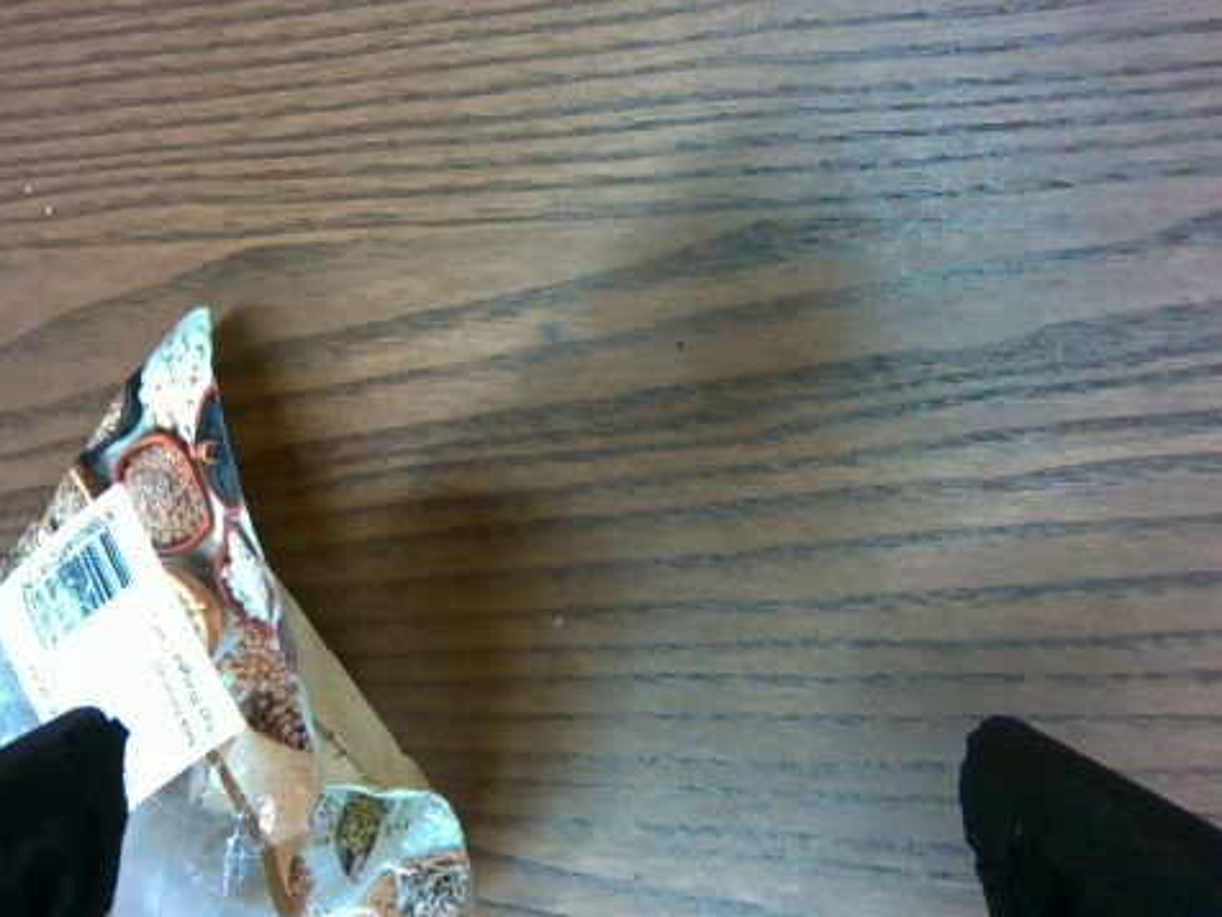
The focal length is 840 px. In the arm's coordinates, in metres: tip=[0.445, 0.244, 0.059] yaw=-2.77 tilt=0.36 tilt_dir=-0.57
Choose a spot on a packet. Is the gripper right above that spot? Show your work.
Packet: at (296, 825)
Going straight down, the gripper lands at: (639, 589)
Offset right in the image ≈ -0.049 m
Offset up in the image ≈ -0.030 m
Image right, in the arm's axes = (cos(yaw), sin(yaw)) = (cos(-2.77), sin(-2.77)) = (-0.932, -0.363)
Image up, in the arm's axes = (-sin(yaw), cos(yaw)) = (0.363, -0.932)
Move = offset right · image right + offset up · image up = -0.049 · (-0.932, -0.363) + (-0.030) · (0.363, -0.932) = (0.035, 0.046) m
New position = tip + move = (0.445, 0.244) + (0.035, 0.046) = (0.480, 0.290) m
Distance to move = √(0.035² + 0.046²) = 0.058 m
Lined up (within 0.02 m)? 0.058 ≥ 0.02, so no
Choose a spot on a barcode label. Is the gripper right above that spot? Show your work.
Barcode label: at (68, 594)
Going straight down, the gripper lands at: (639, 589)
Offset right in the image ≈ -0.097 m
Offset up in the image ≈ 0.002 m
Image right, in the arm's axes = (cos(yaw), sin(yaw)) = (cos(-2.77), sin(-2.77)) = (-0.932, -0.363)
Image up, in the arm's axes = (-sin(yaw), cos(yaw)) = (0.363, -0.932)
Move = offset right · image right + offset up · image up = -0.097 · (-0.932, -0.363) + 0.002 · (0.363, -0.932) = (0.091, 0.033) m
New position = tip + move = (0.445, 0.244) + (0.091, 0.033) = (0.536, 0.277) m
Distance to move = √(0.091² + 0.033²) = 0.097 m
Lined up (within 0.02 m)? 0.097 ≥ 0.02, so no
